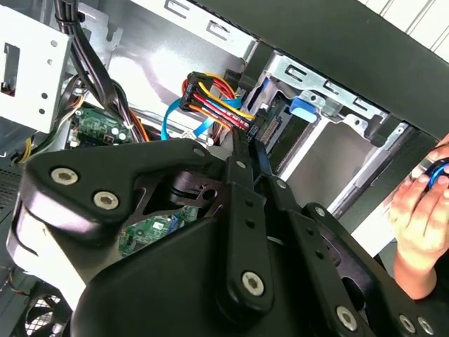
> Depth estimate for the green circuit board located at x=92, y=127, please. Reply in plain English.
Looks like 31.9 centimeters.
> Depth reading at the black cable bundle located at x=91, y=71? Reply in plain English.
That's 18.5 centimeters.
